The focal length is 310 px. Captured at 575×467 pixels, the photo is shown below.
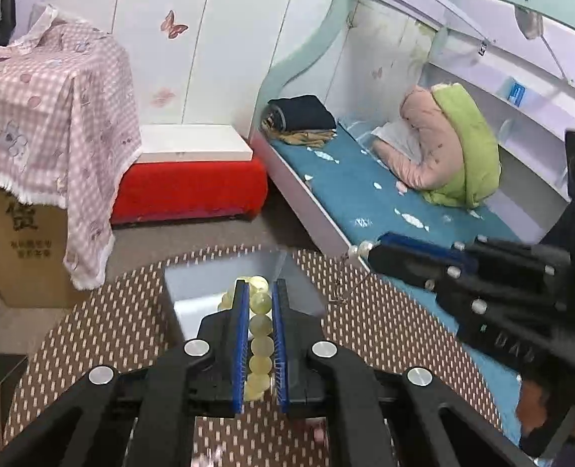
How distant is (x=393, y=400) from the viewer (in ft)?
0.235

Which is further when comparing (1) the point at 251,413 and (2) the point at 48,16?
(2) the point at 48,16

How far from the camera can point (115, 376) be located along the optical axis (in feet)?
0.217

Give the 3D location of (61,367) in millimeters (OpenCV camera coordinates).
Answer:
(-217, 138, 225)

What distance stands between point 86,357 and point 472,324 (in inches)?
12.55

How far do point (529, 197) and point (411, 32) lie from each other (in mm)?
1239

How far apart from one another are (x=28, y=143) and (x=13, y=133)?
53 millimetres

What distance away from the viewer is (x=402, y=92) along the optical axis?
187.5 cm

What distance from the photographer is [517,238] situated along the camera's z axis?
144.1 cm

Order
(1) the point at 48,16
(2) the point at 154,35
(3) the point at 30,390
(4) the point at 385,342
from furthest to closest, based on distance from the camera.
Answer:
(2) the point at 154,35 > (1) the point at 48,16 > (4) the point at 385,342 > (3) the point at 30,390

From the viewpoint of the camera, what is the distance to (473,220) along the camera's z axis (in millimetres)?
1420

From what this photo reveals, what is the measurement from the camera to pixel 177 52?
3.860 feet

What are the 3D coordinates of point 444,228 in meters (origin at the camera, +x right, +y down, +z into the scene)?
(0.702, -0.010, 1.260)

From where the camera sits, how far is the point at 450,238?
3.985ft

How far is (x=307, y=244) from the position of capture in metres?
1.602

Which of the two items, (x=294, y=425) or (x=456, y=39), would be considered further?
(x=456, y=39)

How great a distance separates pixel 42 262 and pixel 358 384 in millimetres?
1058

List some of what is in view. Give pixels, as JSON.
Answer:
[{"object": "pale bead bracelet", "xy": [262, 337]}]
